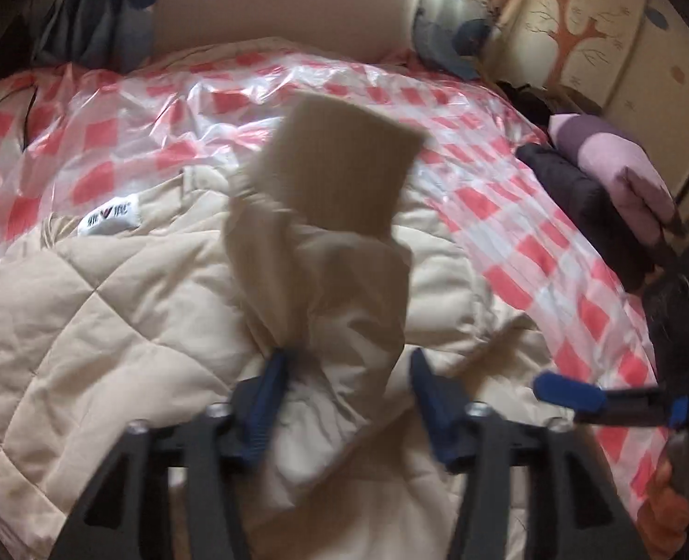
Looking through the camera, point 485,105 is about 757 mm away.
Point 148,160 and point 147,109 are 155 mm apart.
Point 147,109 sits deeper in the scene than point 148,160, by 46 mm.
